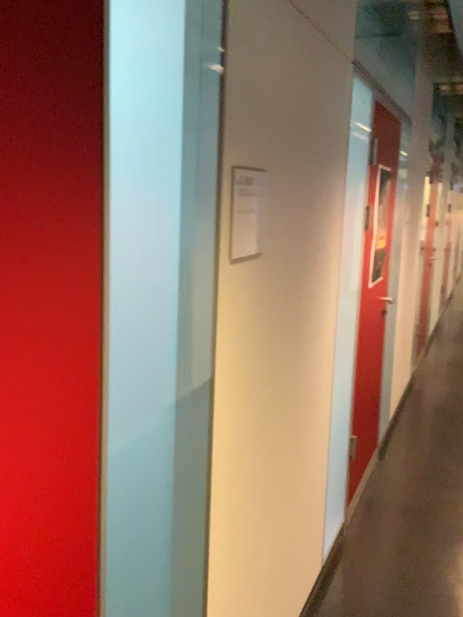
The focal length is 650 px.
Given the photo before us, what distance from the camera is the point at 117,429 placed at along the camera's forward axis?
1277 mm

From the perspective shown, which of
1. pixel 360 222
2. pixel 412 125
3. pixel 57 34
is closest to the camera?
pixel 57 34

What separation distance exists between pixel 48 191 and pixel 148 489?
80 centimetres

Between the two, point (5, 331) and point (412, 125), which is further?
point (412, 125)

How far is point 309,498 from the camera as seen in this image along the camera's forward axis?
7.89 feet

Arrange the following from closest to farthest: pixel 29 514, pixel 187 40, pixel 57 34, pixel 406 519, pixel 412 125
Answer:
pixel 57 34
pixel 29 514
pixel 187 40
pixel 406 519
pixel 412 125

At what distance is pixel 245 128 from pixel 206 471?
804 mm

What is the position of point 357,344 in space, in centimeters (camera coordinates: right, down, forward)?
(62, 17, 320)

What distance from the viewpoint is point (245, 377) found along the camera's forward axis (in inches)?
67.1

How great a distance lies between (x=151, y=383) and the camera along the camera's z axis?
141cm

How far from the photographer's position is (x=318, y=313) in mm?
2312

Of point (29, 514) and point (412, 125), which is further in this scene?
point (412, 125)

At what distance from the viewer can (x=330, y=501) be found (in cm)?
285

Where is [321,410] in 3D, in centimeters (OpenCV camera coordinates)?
(34, 39, 251)

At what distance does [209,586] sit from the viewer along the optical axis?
1.61 metres

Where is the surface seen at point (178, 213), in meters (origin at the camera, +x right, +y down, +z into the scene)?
(-0.12, -0.21, 1.43)

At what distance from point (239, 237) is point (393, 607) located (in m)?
1.92

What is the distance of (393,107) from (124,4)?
333 cm

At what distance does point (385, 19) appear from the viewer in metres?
4.18

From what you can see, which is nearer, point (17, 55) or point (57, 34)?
point (17, 55)

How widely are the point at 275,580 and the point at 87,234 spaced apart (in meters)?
1.56

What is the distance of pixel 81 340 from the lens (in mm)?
961

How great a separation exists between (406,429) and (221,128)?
3.90 meters
